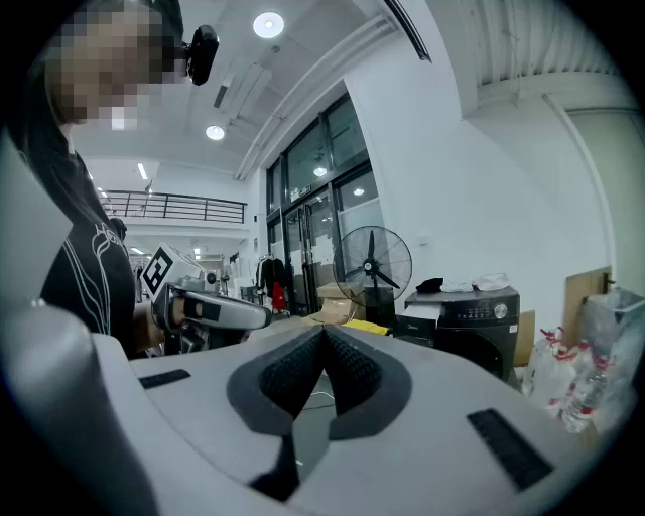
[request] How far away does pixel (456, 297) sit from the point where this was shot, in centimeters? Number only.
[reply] 64.1
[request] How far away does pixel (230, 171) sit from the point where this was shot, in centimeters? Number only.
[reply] 541.8
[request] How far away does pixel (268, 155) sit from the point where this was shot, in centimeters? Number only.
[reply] 468.2
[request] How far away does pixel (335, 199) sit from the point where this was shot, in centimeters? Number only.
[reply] 281.2
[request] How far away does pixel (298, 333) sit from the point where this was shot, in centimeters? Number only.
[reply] 9.0
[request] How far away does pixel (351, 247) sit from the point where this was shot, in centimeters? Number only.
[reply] 166.6
